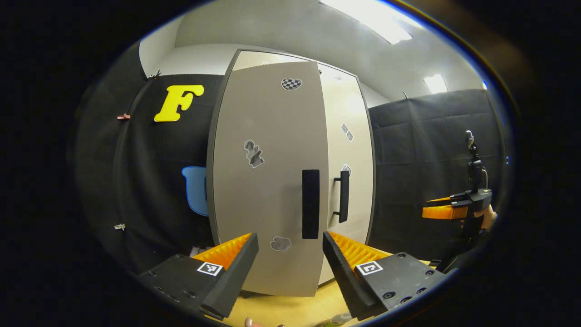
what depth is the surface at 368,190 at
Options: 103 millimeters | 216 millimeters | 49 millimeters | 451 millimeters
451 millimeters

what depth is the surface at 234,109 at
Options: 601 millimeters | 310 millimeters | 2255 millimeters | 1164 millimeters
310 millimeters

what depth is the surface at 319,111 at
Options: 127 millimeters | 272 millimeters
272 millimeters

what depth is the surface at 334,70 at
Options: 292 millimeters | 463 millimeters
463 millimeters

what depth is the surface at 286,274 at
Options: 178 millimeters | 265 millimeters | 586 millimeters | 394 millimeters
265 millimeters

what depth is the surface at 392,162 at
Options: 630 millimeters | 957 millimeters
957 millimeters

